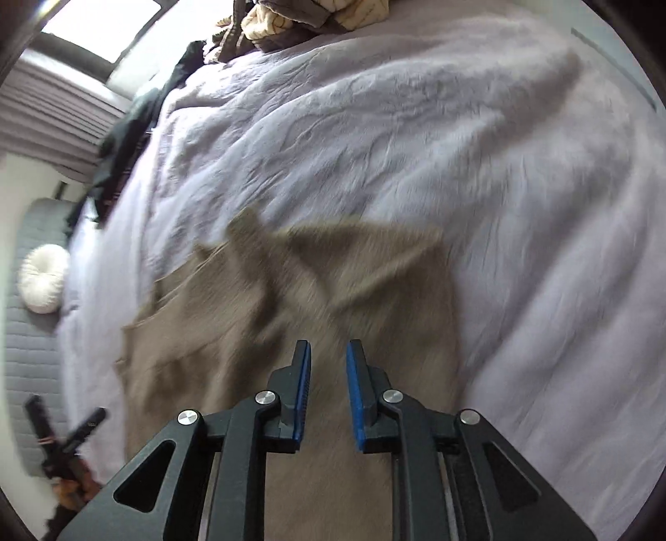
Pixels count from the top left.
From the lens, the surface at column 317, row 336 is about 14.9cm away.
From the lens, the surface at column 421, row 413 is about 6.8cm away.
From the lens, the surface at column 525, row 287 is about 10.8cm away.
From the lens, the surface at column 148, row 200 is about 35.4cm away.
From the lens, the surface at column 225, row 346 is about 17.6cm away.
